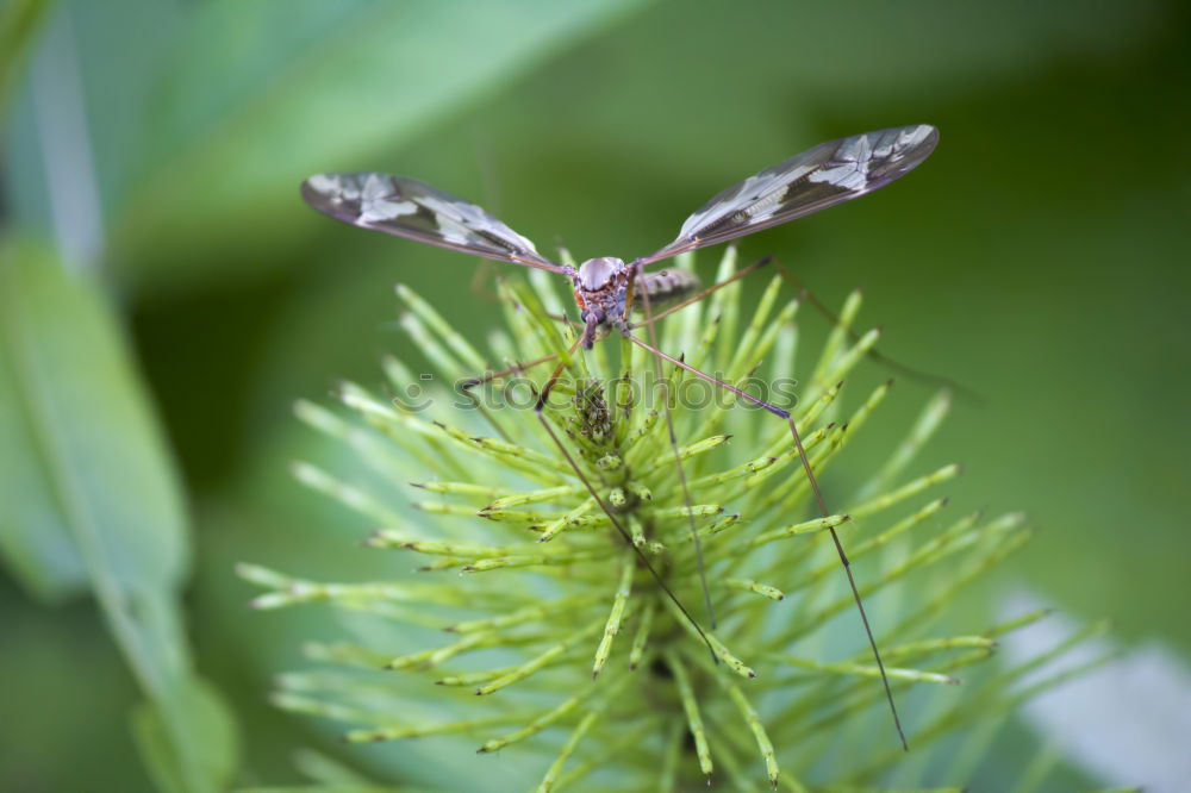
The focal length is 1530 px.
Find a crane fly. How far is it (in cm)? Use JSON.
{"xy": [630, 281], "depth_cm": 11.4}
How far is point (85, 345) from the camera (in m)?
0.16
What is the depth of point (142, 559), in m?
0.15
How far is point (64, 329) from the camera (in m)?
0.16
